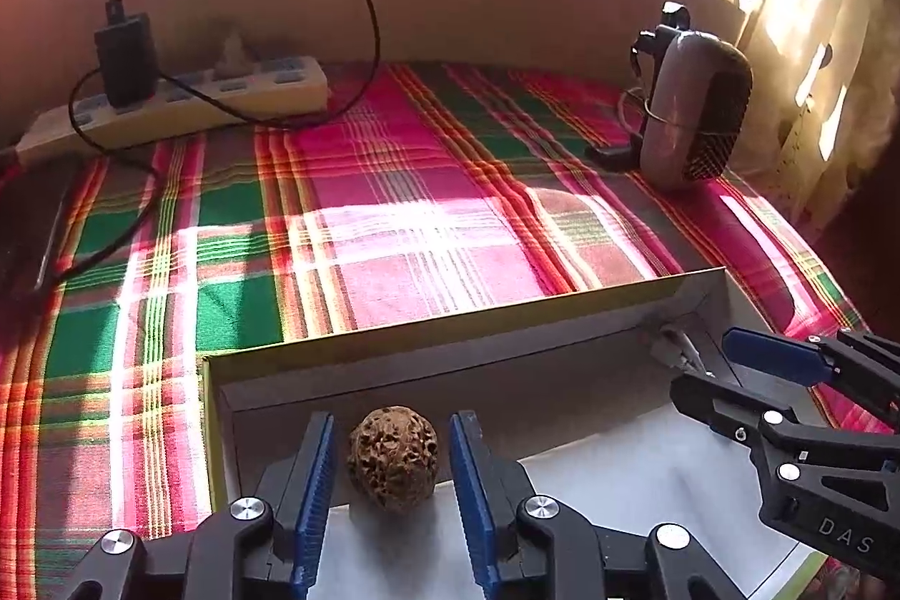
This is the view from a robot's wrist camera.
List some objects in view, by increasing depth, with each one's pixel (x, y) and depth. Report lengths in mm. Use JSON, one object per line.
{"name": "brown walnut", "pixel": [392, 458], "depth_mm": 119}
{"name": "gray portable speaker", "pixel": [702, 89], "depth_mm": 221}
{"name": "white power strip", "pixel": [289, 86], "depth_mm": 288}

